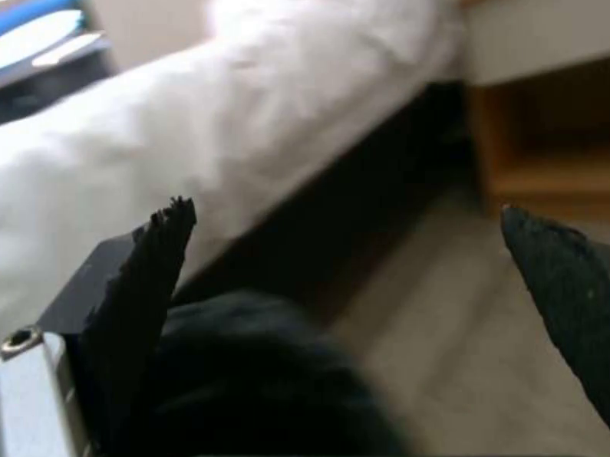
Question: From the camera, how far is point x=445, y=313?
Answer: Approx. 804 millimeters.

Question: How far does point x=376, y=248 lie from the point of view of this shot?
Answer: Approx. 1149 millimeters.

Question: Between point x=205, y=207 and point x=419, y=255, which is at greater depth?
Answer: Point x=419, y=255.

Question: Is distance camera to point x=96, y=429 smaller than 61 millimeters?
Answer: Nope.

Question: What distance separates point x=215, y=145 from the camera?
Answer: Approx. 553 millimeters.

Question: How far is point x=427, y=7 from me, looking through this camera?
Answer: Approx. 736 millimeters.

